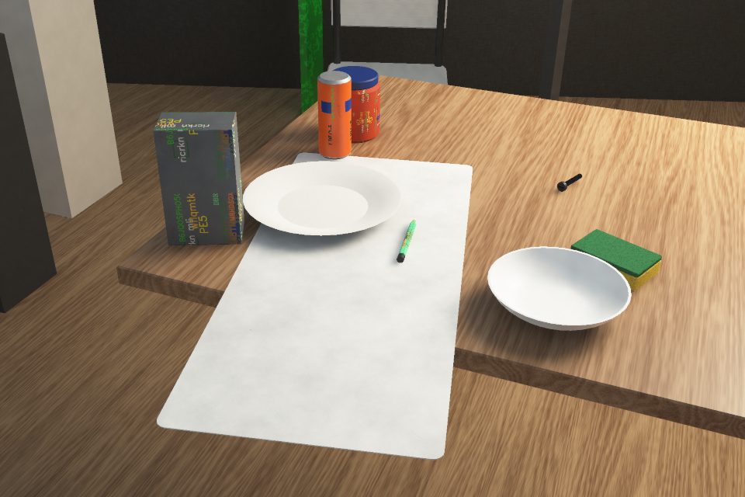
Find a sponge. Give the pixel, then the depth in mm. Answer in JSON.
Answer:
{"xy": [621, 256], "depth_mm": 1052}

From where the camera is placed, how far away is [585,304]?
1.001m

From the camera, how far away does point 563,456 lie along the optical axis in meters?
2.024

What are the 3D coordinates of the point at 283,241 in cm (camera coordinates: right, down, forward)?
(-12.1, -1.0, 112.3)

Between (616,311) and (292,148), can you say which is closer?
(616,311)

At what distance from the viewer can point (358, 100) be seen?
4.462 ft

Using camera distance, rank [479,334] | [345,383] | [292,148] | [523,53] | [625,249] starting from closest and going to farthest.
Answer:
[345,383] < [479,334] < [625,249] < [292,148] < [523,53]

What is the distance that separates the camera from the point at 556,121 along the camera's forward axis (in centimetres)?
150.1

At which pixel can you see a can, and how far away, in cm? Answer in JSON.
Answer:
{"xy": [334, 114], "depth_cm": 130.2}

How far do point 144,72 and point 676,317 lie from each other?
363.1 centimetres

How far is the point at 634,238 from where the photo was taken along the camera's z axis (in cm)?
114.7

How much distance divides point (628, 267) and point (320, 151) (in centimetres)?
54.8

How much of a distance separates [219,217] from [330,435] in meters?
0.396

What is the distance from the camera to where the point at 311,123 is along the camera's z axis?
4.840 ft

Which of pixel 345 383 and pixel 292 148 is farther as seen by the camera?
pixel 292 148

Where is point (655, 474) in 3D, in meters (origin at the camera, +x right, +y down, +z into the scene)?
(0.677, 0.542, 1.976)

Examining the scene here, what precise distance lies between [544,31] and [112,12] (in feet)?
6.846

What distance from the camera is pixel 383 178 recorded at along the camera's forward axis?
1.246 metres

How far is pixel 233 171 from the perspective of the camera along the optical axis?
1.059 meters
